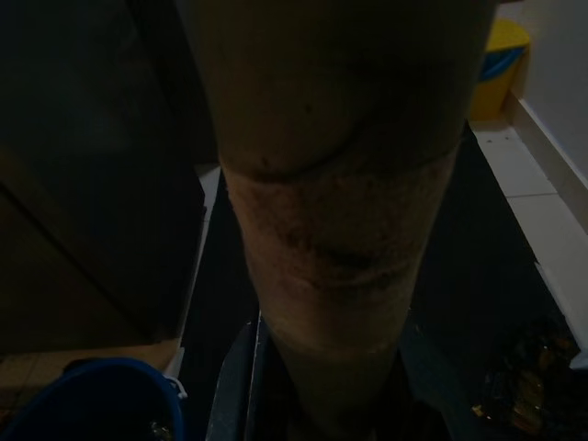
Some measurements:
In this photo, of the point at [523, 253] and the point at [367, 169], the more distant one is the point at [523, 253].
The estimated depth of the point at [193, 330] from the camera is 0.89 meters.
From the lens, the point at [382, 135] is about 0.07 meters away.
